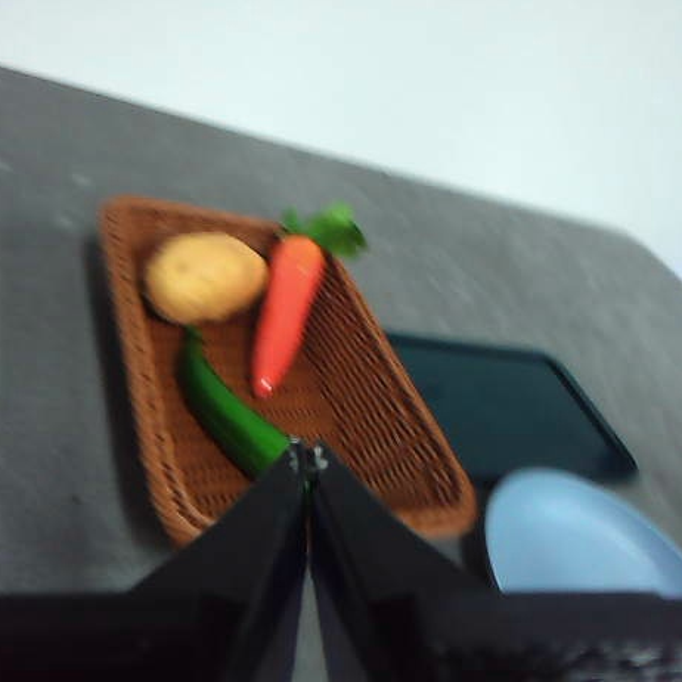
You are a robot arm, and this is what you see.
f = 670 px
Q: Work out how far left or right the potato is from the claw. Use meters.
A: Left 0.07 m
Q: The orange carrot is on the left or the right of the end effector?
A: Left
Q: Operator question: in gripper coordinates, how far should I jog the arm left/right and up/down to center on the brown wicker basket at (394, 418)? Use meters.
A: Right 0.06 m; down 0.14 m
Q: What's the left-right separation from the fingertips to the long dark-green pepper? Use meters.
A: Left 0.05 m
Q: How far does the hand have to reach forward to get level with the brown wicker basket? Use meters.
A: 0.28 m
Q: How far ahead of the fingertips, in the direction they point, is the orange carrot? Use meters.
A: 0.34 m
